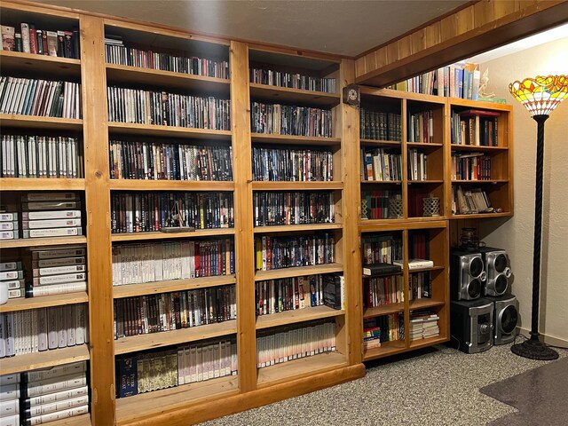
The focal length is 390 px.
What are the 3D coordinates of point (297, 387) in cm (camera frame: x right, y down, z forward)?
(9, 116, 258)

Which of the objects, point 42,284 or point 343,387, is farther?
point 343,387

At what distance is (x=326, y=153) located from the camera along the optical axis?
2.85 m

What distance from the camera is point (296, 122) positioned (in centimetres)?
271

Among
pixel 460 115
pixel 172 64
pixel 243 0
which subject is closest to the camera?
pixel 243 0

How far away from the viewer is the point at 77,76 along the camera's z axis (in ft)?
7.39

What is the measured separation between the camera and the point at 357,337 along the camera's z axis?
283 cm

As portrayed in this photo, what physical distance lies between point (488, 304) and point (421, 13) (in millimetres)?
2465

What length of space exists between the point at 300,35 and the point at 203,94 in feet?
2.44

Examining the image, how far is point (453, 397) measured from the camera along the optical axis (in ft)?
8.26

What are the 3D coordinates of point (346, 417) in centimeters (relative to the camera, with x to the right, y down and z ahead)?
(37, 122, 231)

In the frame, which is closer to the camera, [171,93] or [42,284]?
[42,284]

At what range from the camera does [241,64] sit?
240cm

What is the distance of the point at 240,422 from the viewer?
229cm

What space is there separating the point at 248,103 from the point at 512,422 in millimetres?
2437

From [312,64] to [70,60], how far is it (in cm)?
159

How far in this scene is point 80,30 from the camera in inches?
78.4

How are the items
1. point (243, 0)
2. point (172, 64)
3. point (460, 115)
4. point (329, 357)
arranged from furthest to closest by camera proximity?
point (460, 115) → point (329, 357) → point (172, 64) → point (243, 0)

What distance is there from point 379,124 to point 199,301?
1907 mm

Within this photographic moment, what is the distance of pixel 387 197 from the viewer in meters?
3.21

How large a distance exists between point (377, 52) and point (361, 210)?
44.5 inches

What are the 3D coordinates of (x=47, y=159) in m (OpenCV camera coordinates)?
(-1.26, -0.29, 2.05)

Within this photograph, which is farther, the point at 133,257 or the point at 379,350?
the point at 379,350
